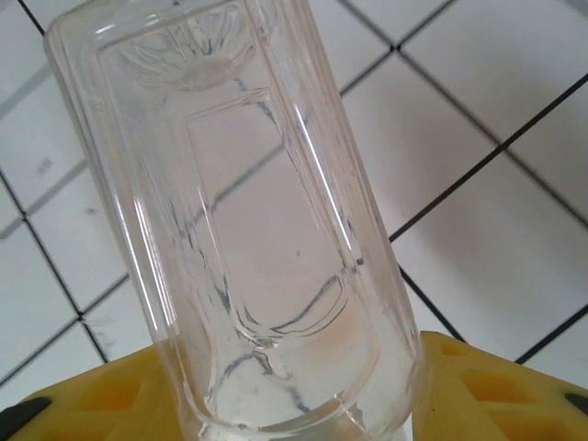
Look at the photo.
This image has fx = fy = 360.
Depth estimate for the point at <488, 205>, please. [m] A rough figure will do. 0.22 meters
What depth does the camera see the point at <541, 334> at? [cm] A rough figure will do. 21 centimeters
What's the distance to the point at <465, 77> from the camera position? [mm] 240 millimeters
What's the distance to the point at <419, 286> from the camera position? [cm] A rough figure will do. 22 centimeters
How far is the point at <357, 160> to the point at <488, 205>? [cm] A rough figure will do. 9 centimeters
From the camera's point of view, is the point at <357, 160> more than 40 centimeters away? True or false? False
